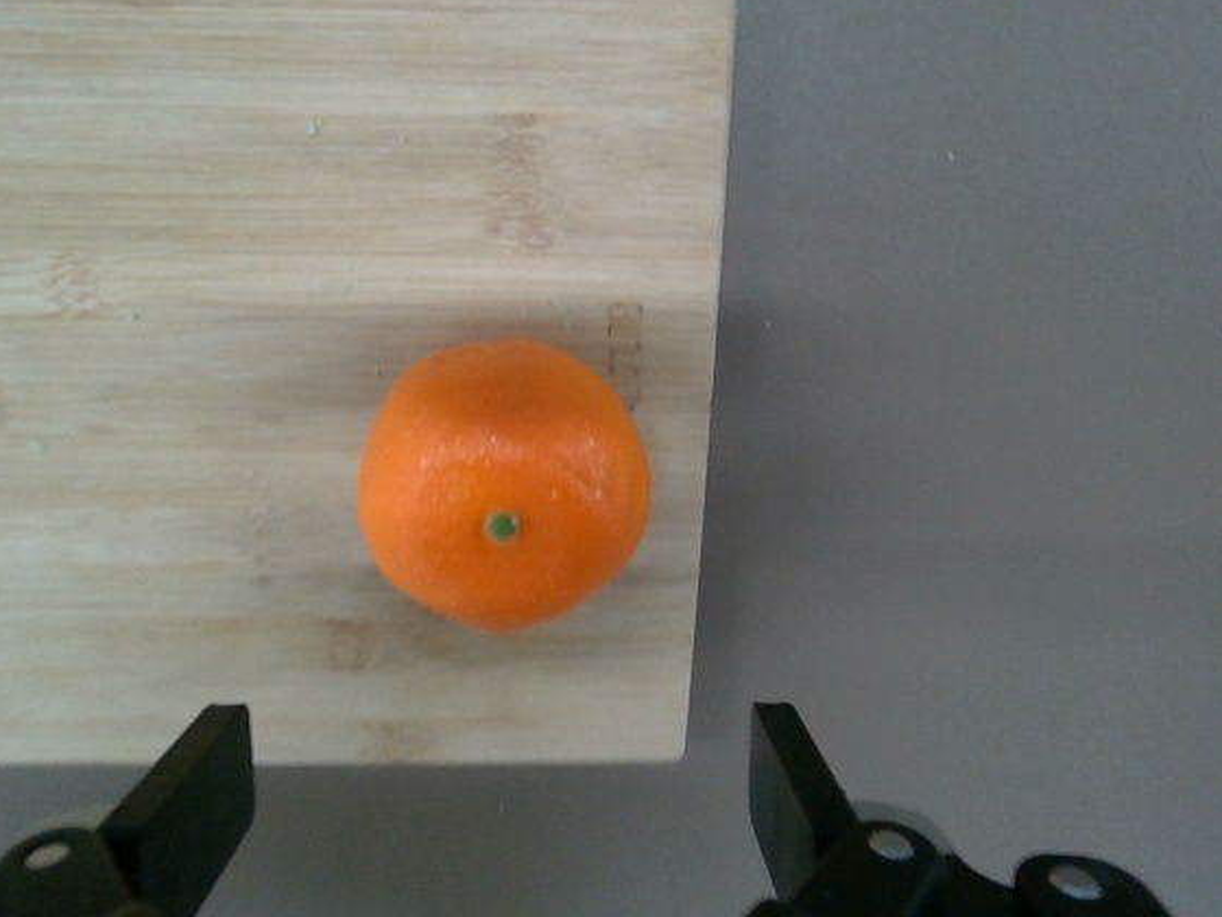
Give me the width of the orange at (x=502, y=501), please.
Roughly 7.1 cm.
